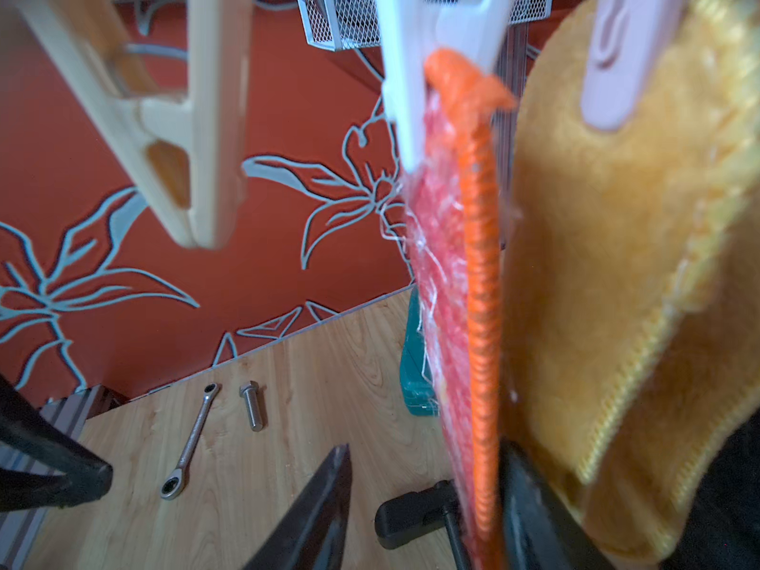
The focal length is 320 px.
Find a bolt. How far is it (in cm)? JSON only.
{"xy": [249, 390], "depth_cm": 42.0}
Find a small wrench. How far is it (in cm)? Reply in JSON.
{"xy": [173, 485], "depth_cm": 35.1}
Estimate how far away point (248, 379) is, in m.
0.455
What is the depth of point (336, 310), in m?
0.600
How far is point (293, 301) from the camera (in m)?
0.556
